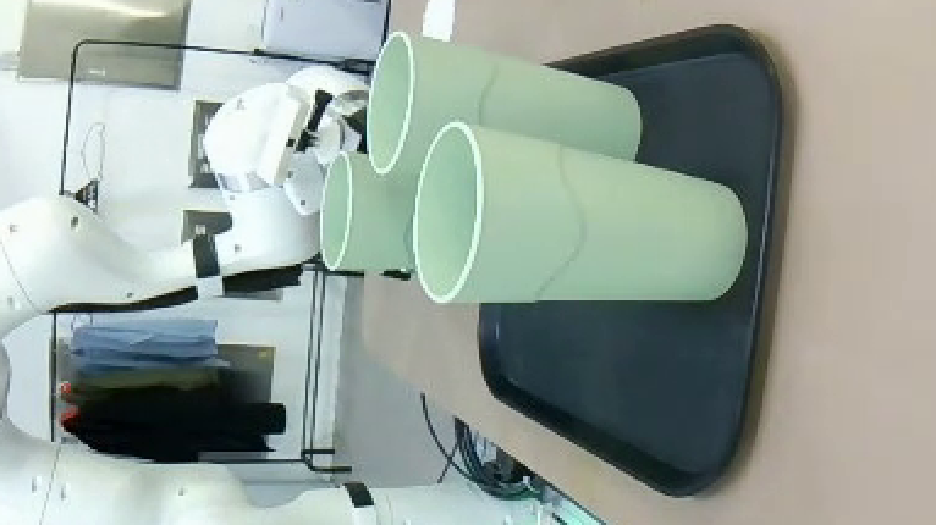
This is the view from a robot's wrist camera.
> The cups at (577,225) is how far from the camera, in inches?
Roughly 15.7 in.
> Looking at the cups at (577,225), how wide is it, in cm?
7.4 cm wide.
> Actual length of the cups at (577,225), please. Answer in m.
Best guess, 0.174 m.
